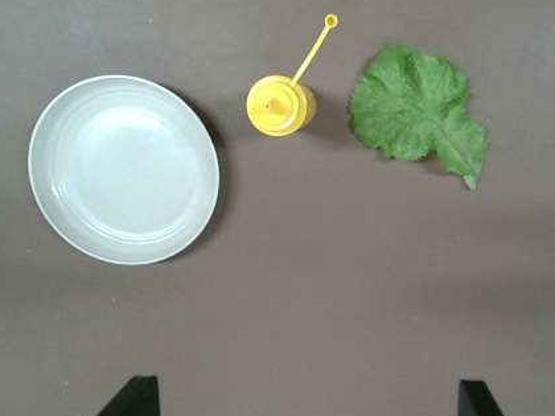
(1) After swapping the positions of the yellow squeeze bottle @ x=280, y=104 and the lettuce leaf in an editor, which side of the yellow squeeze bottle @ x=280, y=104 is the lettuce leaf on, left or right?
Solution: left
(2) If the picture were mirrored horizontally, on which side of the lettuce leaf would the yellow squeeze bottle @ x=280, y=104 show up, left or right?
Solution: right
